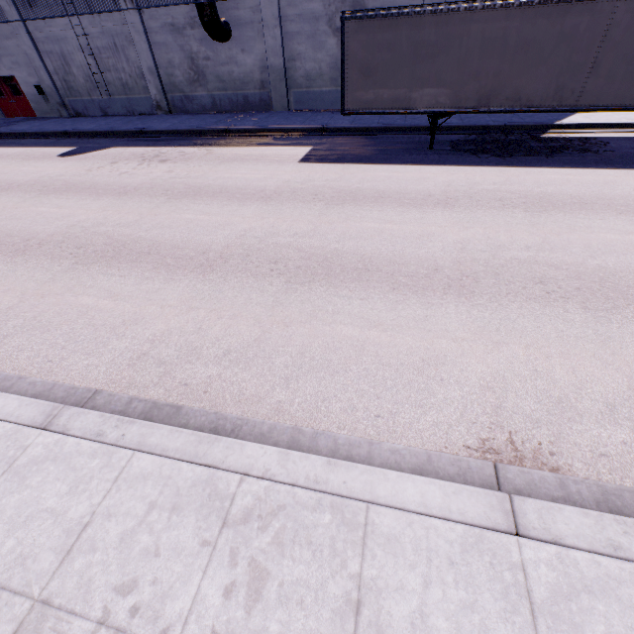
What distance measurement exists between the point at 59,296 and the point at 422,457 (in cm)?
700

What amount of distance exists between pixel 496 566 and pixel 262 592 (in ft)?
6.17

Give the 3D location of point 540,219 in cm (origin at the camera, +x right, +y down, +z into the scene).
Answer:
(525, -229, 745)

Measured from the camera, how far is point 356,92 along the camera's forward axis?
11523 mm

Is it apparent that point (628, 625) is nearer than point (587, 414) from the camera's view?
Yes

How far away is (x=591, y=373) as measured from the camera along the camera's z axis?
4156 millimetres

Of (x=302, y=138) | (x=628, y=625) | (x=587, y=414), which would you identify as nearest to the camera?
(x=628, y=625)

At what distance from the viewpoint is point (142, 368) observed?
467 centimetres

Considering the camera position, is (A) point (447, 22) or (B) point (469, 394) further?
(A) point (447, 22)

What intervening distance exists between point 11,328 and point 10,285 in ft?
5.53

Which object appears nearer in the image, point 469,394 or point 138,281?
point 469,394

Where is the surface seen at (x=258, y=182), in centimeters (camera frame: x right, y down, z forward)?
(-195, -443, 1046)

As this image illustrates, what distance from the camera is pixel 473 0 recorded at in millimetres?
9344

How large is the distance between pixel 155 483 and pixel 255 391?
1494mm

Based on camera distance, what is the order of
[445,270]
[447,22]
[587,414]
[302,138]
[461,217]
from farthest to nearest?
[302,138]
[447,22]
[461,217]
[445,270]
[587,414]

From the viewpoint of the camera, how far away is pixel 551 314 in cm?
504

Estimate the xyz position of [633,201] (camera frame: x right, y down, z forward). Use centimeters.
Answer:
(786, -287, 788)

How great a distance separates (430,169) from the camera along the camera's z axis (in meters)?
10.5

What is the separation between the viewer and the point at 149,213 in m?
9.03

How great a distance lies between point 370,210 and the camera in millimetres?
8344

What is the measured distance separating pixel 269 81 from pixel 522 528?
72.5 feet

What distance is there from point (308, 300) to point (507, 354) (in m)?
3.18

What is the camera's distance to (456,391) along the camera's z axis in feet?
13.4
